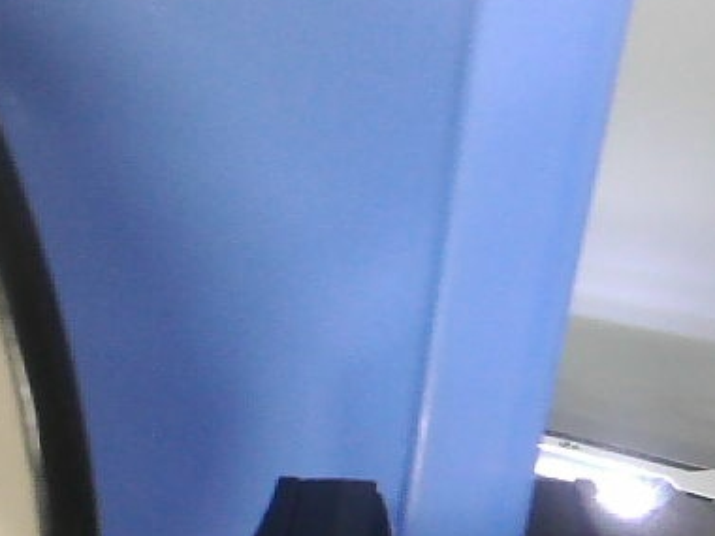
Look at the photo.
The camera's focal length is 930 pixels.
- the spot at pixel x=431, y=32 depth estimate: 0.134 m
- nearer to lens (the spot at pixel x=441, y=207 / the spot at pixel x=507, y=392): The spot at pixel x=507, y=392
- camera-to-spot at pixel x=365, y=324 distance: 0.144 m
- the spot at pixel x=138, y=252 depth value: 0.149 m
- the spot at pixel x=318, y=79 camera range: 0.139 m
- depth at the spot at pixel x=153, y=425: 0.154 m
